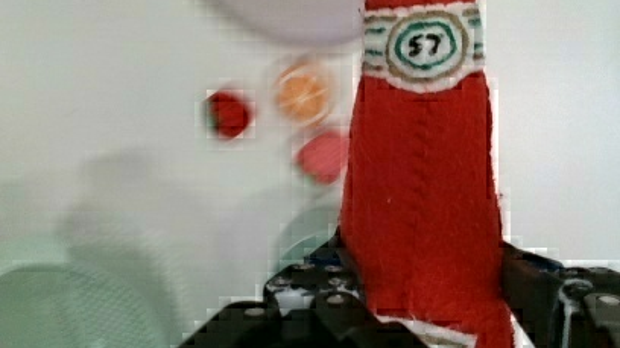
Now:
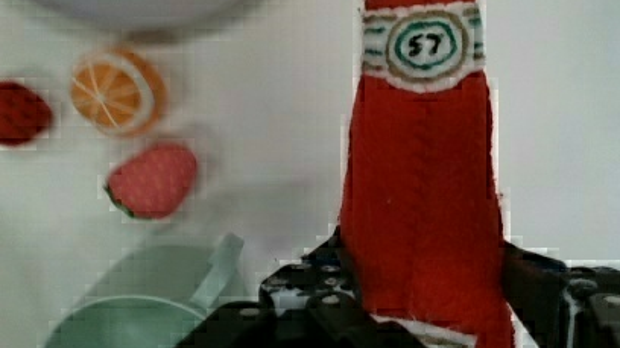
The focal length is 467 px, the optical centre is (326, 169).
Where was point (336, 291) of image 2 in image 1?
on the gripper
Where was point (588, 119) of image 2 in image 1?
hidden
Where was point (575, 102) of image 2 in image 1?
hidden
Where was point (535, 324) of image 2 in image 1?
on the gripper
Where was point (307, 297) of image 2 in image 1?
on the gripper
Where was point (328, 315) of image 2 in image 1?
on the gripper
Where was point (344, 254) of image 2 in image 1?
on the gripper
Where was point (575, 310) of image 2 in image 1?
on the gripper
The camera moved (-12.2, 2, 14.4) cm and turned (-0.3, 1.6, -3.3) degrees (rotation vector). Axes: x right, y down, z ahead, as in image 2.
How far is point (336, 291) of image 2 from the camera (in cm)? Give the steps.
Match in image 1: it moves with the camera, so can't triangulate
Depth by eye: about 11.1 cm
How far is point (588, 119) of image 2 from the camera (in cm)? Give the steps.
Match in image 1: hidden, so can't triangulate
Depth by eye: about 30.5 cm
